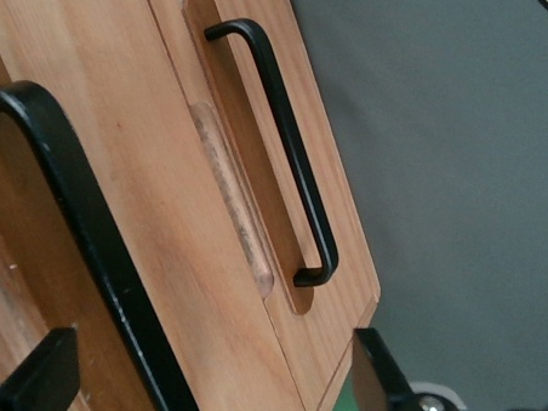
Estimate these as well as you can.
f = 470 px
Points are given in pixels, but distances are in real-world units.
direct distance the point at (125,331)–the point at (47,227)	0.047 meters
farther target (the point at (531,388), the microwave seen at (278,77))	not in the image
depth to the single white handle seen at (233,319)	not in view
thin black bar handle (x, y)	(78,213)
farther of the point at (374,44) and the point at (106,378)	the point at (374,44)
